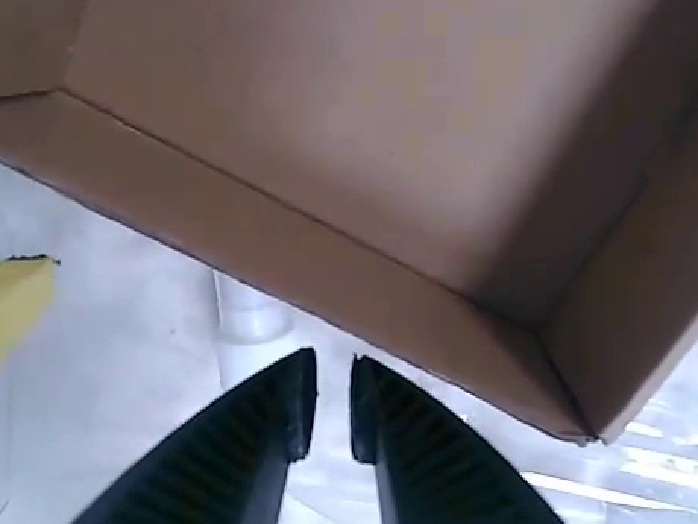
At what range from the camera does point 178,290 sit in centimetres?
19.3

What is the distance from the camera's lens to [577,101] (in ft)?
0.57

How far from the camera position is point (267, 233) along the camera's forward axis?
0.16 metres

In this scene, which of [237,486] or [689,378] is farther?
[689,378]

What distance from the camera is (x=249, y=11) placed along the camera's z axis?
0.17 meters

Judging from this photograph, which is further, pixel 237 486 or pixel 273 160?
pixel 273 160

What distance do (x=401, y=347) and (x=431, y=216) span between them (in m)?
0.05

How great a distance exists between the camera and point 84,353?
200mm

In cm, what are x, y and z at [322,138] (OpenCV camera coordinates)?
(-0.7, -3.1, 17.8)

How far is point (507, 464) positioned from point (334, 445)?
0.355ft

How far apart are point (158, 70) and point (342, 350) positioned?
3.46 inches

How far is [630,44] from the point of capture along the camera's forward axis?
0.553 feet

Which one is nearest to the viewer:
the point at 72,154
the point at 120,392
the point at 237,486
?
the point at 237,486

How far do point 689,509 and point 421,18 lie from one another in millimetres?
167

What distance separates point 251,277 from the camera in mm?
140

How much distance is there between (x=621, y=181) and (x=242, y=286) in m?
0.10

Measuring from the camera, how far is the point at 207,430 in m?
0.11

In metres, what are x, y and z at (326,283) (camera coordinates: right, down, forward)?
(-0.005, 0.005, 0.154)

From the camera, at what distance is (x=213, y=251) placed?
0.462 feet

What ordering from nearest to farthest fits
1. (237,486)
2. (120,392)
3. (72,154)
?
(237,486) → (72,154) → (120,392)

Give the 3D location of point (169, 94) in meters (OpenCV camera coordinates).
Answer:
(-0.045, -0.042, 0.177)

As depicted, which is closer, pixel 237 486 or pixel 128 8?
pixel 237 486

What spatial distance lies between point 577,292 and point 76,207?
0.446 feet
